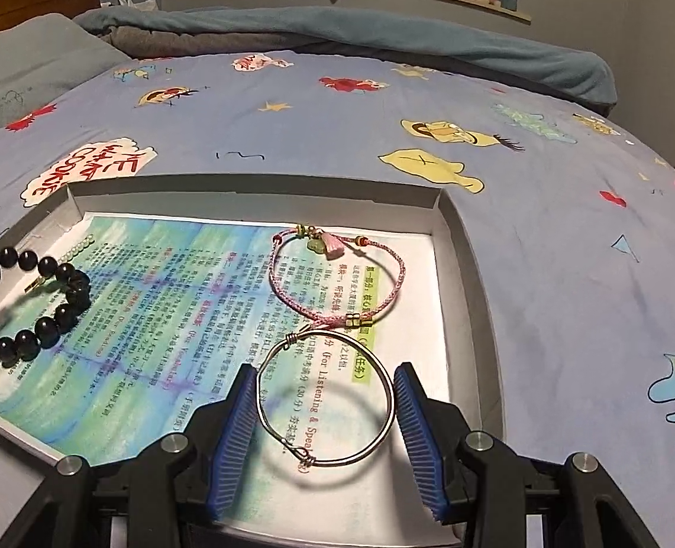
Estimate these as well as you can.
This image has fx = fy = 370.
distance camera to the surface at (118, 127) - 42.3cm.
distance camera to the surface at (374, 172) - 31.0cm.
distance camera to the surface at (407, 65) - 87.8cm.
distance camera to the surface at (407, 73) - 76.8cm.
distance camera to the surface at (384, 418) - 13.5cm.
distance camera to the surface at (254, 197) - 22.9cm.
